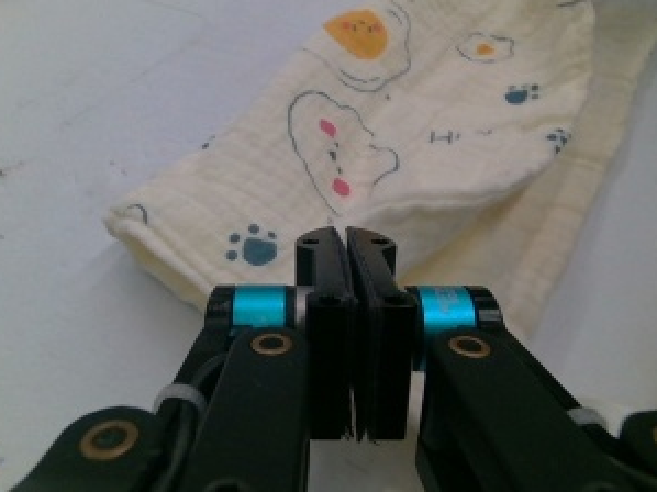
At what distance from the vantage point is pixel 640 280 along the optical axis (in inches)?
6.49

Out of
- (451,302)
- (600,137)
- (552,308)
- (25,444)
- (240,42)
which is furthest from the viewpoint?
(240,42)

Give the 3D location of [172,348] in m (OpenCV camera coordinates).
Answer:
(-0.050, 0.033, 0.150)

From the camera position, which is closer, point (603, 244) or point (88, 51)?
point (603, 244)

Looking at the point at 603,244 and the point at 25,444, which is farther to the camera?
the point at 603,244

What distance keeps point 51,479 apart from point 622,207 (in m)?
0.20

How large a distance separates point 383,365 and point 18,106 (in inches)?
10.17

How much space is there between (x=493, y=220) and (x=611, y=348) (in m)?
0.06

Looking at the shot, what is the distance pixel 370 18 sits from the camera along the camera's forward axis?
234 mm

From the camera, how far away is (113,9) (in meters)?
0.32

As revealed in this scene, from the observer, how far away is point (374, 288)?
0.09 meters

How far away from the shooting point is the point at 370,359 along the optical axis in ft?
0.27

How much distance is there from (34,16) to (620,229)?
14.66 inches

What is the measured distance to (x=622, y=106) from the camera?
0.23 metres

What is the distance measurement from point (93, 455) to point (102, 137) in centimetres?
20.5

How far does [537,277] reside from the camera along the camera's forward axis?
16.5cm

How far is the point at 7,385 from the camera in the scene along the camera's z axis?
0.468 feet

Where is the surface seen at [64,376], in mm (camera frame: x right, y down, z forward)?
(-83, 41, 144)

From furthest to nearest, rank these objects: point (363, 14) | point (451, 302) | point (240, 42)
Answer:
1. point (240, 42)
2. point (363, 14)
3. point (451, 302)

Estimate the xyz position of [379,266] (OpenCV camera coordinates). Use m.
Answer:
(0.010, 0.004, 0.093)

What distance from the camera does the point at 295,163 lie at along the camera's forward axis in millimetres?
189

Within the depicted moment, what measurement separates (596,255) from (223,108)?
174mm
